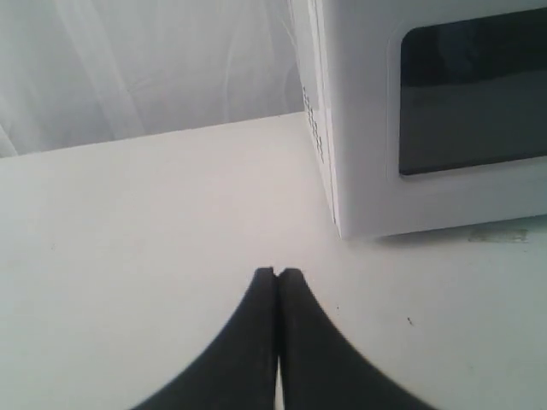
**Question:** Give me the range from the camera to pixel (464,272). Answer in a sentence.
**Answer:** Relative to the camera, pixel (464,272) sits at a depth of 338 mm.

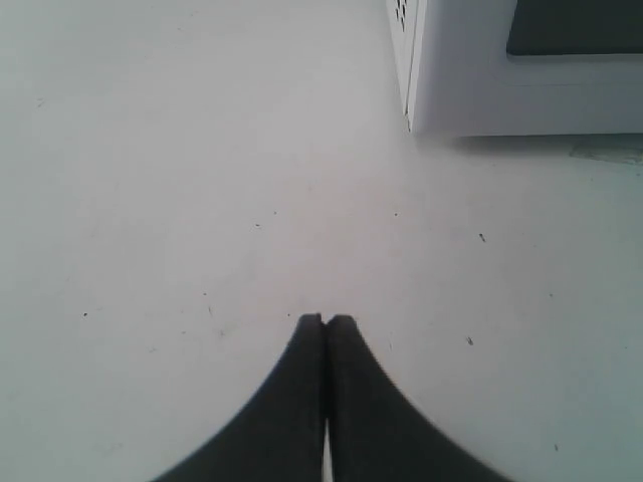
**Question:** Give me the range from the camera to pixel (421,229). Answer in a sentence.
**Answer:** Relative to the camera, pixel (421,229) sits at a depth of 290 mm.

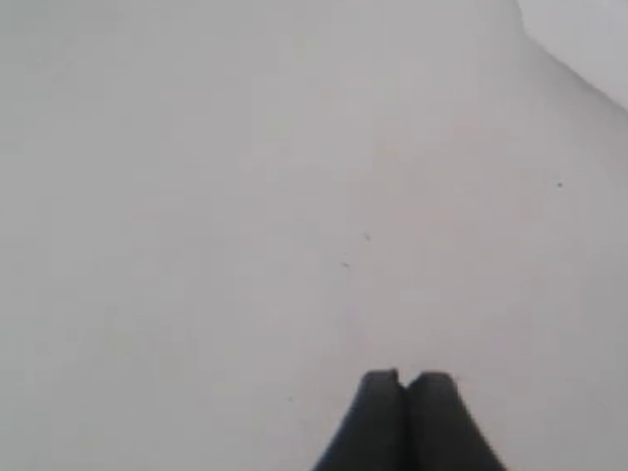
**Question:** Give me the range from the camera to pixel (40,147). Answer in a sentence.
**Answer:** Relative to the camera, pixel (40,147) sits at a depth of 442 mm.

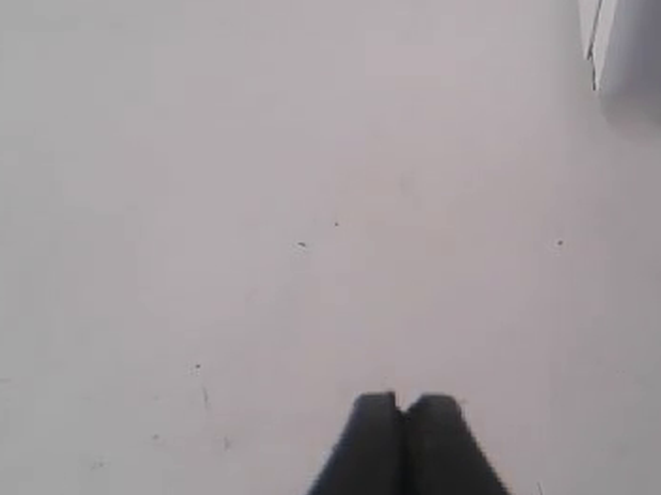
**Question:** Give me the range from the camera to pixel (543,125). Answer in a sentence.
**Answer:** Relative to the camera, pixel (543,125) sits at a depth of 343 mm.

